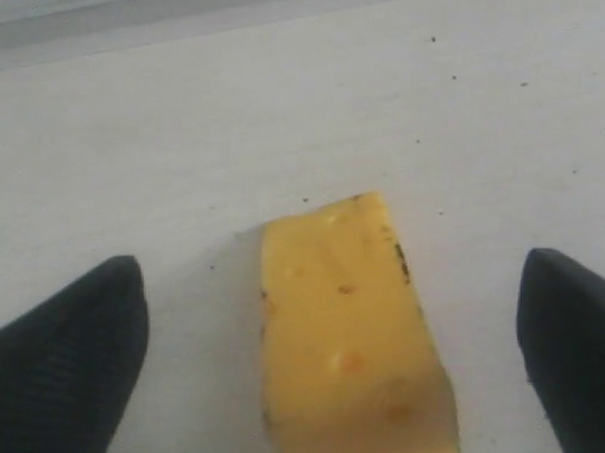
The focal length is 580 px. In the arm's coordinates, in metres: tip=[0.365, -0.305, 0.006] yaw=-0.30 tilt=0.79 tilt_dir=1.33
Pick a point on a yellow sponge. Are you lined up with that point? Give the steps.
Yellow sponge: pixel (352, 359)
Where the gripper would land if it went straight down: (339, 332)
Error right in the image ~ 0.003 m
Error up in the image ~ -0.007 m
Image right, in the arm's axes = (cos(yaw), sin(yaw)) = (cos(-0.30), sin(-0.30)) = (0.955, -0.296)
Image up, in the arm's axes = (-sin(yaw), cos(yaw)) = (0.296, 0.955)
Move = error right * image right + error up * image up = 0.003 * (0.955, -0.296) + (-0.007) * (0.296, 0.955) = (0.001, -0.008) m
Goal = tip + move = (0.365, -0.305) + (0.001, -0.008) = (0.366, -0.313) m
Length of the move = sqrt(0.001**2 + (-0.008)**2) = 0.008 m
Lined up (within 0.02 m)? 0.008 < 0.02, so yes
